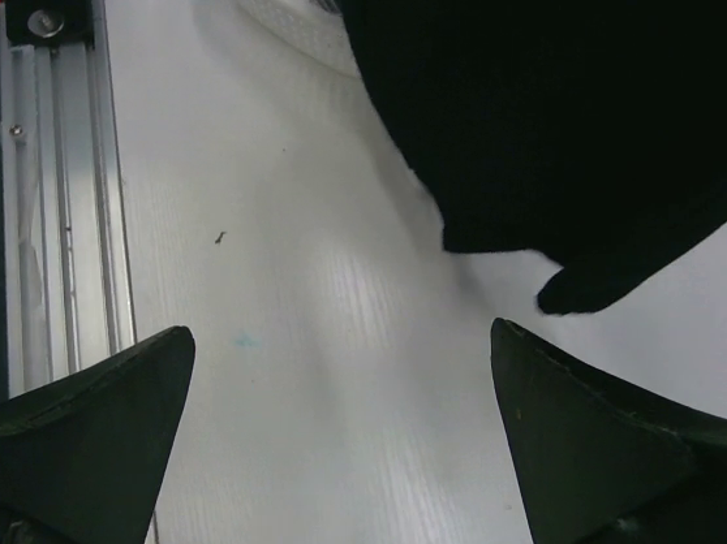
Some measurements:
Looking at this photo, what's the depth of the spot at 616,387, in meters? 0.096 meters.
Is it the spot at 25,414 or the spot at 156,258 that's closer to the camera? The spot at 25,414.
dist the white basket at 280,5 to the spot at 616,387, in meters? 0.378 meters.
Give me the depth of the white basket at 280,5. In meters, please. 0.382 meters.
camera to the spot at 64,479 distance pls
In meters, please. 0.084 meters.
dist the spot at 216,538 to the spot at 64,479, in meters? 0.300 meters.
